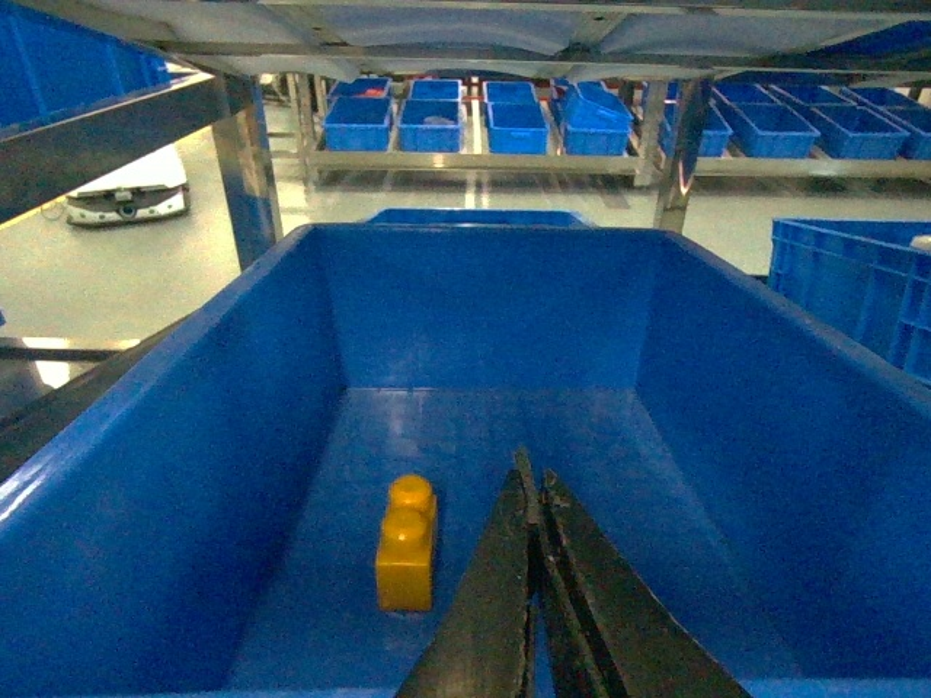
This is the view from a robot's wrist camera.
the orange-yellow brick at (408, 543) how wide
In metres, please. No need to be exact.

I'd put it at 0.03 metres.

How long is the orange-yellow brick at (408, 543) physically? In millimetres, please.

Maybe 81 millimetres.

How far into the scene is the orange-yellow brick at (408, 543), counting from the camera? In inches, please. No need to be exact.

About 13 inches from the camera.

